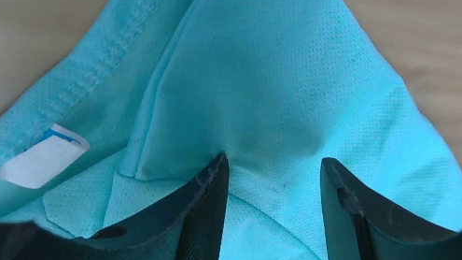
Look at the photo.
Vertical direction of the cloth at (222,46) from the white label in the frame: up
Horizontal move in the image needed to bring the white label to the cloth at (222,46): right.
